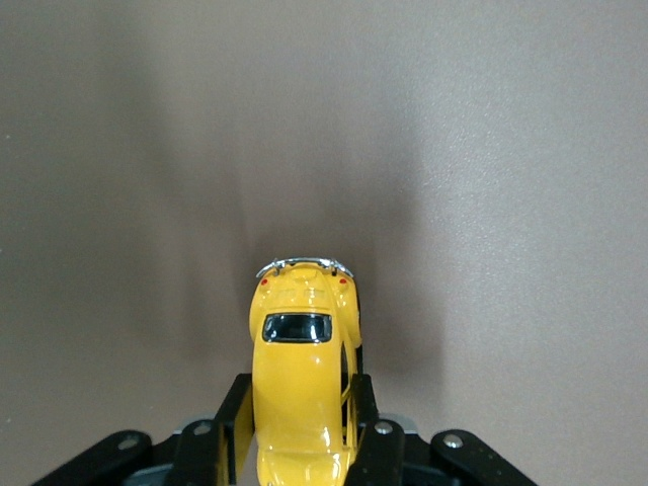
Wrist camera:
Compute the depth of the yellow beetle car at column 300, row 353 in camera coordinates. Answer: About 140 millimeters from the camera.
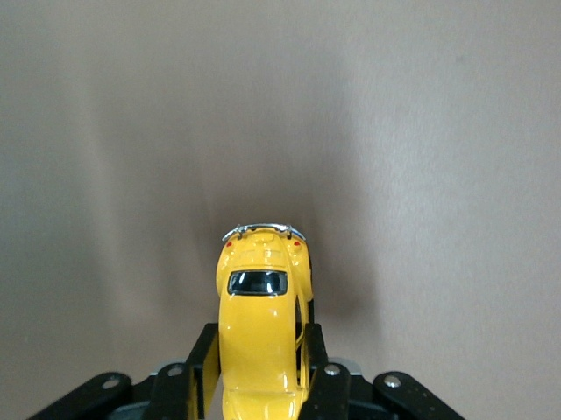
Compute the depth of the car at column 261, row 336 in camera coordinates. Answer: About 138 millimeters from the camera.
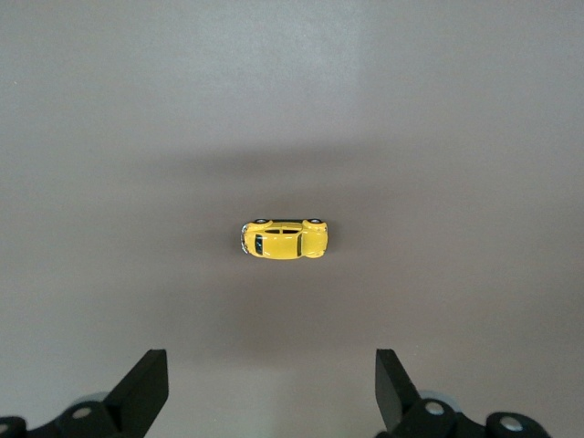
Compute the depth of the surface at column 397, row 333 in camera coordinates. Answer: About 519 millimeters from the camera.
